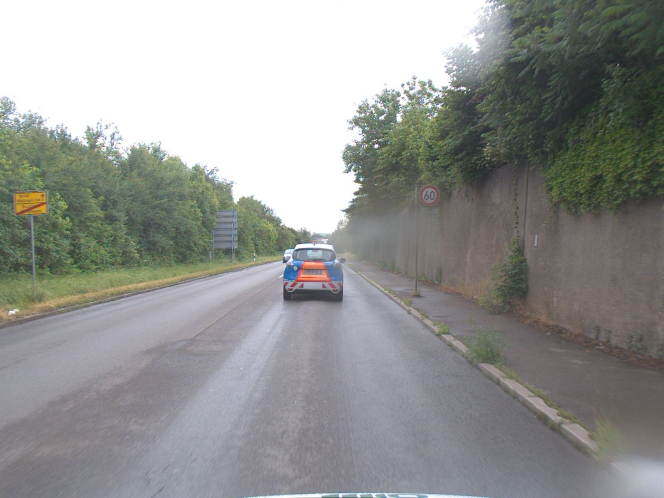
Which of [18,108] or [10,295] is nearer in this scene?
[10,295]

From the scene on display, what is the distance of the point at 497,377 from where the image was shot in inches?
311

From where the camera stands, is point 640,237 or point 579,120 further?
point 579,120

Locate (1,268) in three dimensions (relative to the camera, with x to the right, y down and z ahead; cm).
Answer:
(-1100, 62, 2246)

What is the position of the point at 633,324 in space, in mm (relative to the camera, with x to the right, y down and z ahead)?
(4227, 1005, 9356)

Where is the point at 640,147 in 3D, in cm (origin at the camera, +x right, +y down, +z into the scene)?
(398, -125, 860)

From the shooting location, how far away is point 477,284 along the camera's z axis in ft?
61.2

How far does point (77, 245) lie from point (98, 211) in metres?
3.32

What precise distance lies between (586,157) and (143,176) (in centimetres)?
3573

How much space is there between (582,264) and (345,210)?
64.7 metres

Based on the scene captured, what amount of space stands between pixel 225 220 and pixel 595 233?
5322cm

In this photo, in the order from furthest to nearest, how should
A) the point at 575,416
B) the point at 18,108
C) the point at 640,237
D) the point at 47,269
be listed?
the point at 18,108 → the point at 47,269 → the point at 640,237 → the point at 575,416

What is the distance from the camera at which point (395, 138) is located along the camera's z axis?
41163 mm

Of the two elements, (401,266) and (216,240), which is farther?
(216,240)

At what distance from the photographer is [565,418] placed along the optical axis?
19.0 feet

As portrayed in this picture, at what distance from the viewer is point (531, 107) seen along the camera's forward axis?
469 inches

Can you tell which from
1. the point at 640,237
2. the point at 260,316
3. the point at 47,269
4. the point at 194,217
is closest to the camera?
the point at 640,237

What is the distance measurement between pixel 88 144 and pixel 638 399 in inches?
1774

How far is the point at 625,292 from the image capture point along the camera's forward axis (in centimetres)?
963

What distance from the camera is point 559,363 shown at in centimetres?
834

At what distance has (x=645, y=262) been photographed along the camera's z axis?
911cm

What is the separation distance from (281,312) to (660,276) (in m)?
8.75

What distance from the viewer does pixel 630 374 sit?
25.0ft
